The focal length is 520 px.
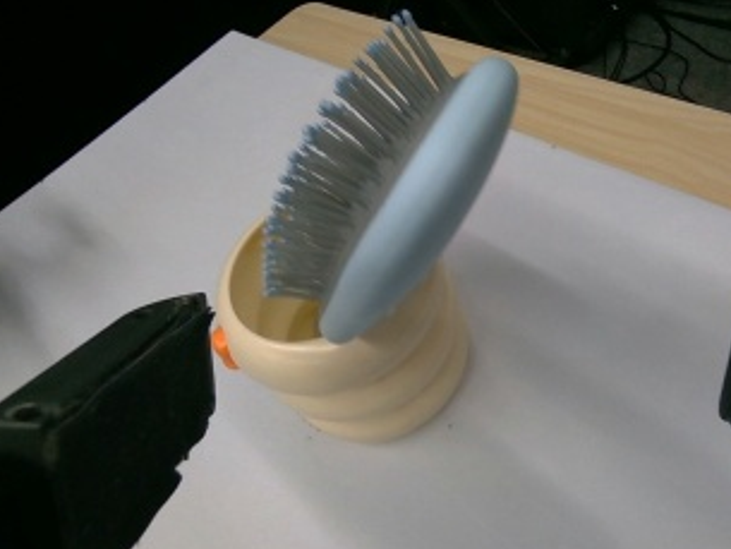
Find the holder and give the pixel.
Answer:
[351, 367]

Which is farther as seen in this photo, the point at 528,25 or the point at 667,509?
the point at 528,25

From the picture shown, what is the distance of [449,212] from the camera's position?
103 mm

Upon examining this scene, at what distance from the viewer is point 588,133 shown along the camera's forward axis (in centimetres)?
37.0

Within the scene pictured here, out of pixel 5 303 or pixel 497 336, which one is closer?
pixel 497 336

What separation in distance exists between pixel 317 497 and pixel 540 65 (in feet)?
1.223

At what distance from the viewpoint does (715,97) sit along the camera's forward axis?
1175 millimetres

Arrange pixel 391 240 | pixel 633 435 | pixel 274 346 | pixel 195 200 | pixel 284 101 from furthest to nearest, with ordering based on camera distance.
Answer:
pixel 284 101 → pixel 195 200 → pixel 633 435 → pixel 274 346 → pixel 391 240

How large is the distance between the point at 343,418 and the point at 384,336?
5.8 cm

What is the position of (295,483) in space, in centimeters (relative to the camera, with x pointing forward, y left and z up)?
(27.6, 3.5, -10.9)

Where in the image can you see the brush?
(406, 183)

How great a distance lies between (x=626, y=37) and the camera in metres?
1.383

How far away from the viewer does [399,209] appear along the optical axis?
0.104 meters

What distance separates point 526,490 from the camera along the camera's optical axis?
0.237 metres

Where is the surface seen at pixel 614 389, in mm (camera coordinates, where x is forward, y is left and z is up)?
(247, -123, -57)

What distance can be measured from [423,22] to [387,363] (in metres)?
1.429

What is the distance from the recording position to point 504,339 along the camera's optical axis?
0.281 metres

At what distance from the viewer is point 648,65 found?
1.303 meters

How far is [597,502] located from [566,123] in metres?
0.272
